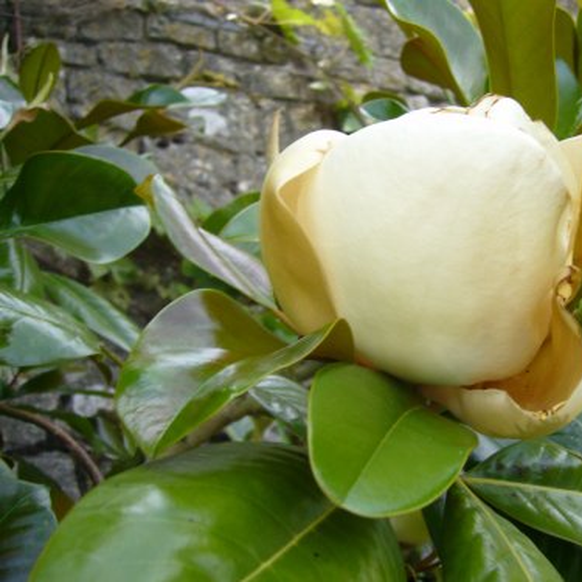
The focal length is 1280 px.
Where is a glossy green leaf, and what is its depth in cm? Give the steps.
Location: (199, 365)
Edge pixels: (118, 412), (339, 326)
Size in pixels = sqrt((339 - 118)**2 + (412 - 326)**2) = 237 px
Physical size ~ 9.8 cm
Depth = focal length * physical size / size in pixels = 1280 * 9.8 / 237 = 52.9 cm
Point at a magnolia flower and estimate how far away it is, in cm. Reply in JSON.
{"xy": [444, 258], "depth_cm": 49.8}
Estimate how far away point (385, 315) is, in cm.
51.9
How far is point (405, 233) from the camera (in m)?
0.499
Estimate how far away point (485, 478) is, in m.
0.609
